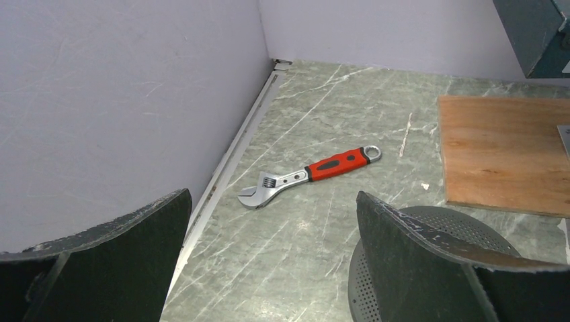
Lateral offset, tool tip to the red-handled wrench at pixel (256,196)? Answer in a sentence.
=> Seen from the wrist camera, the red-handled wrench is offset from the fingertips by 42 mm to the left.
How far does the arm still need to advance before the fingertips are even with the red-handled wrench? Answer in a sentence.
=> The red-handled wrench lies ahead of the gripper tips, along the gripper axis, by 182 mm.
